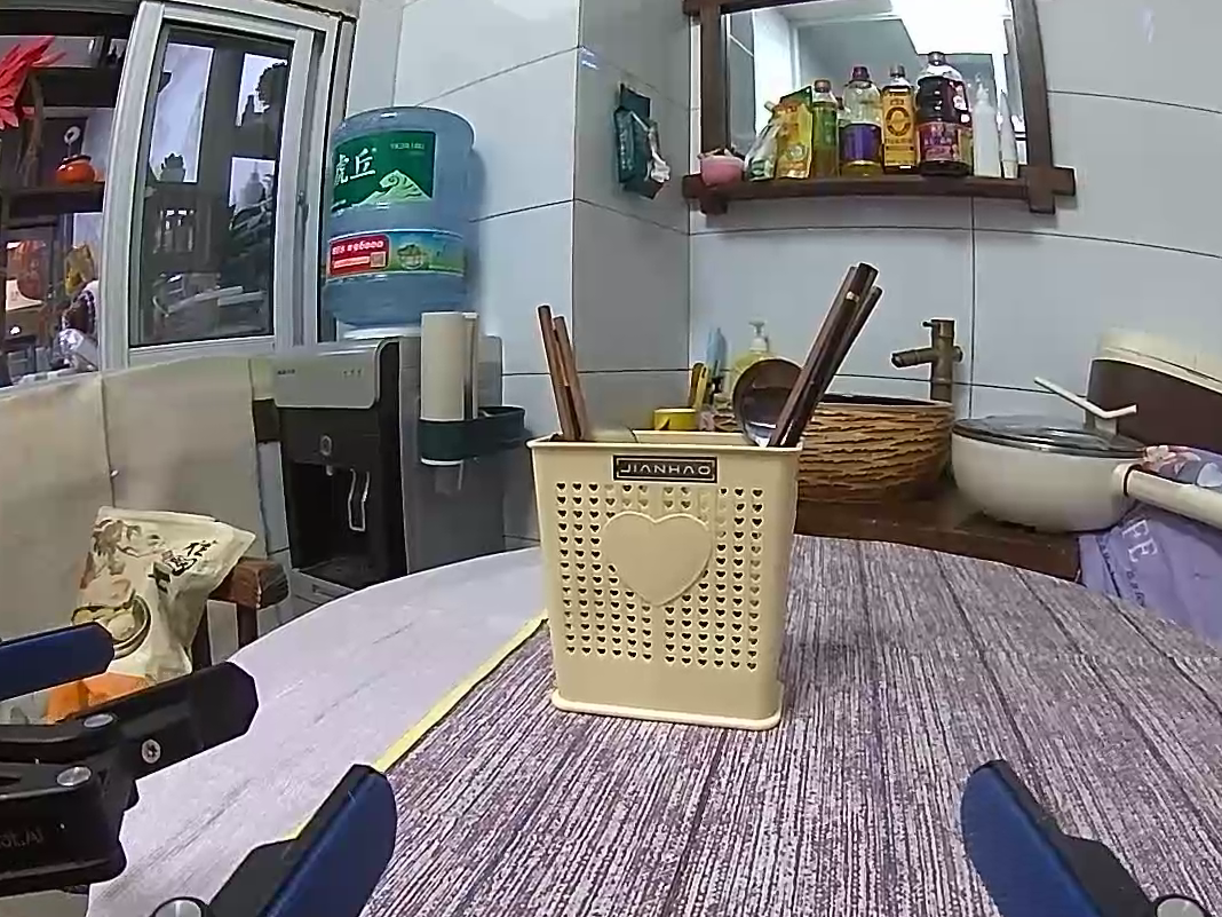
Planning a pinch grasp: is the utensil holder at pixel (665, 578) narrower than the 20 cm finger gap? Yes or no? Yes
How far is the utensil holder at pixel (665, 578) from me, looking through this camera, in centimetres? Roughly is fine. 37 cm or so.
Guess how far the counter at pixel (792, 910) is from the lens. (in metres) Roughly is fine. 0.24 m or so.
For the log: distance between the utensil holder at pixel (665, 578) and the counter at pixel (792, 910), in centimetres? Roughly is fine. ~18 cm
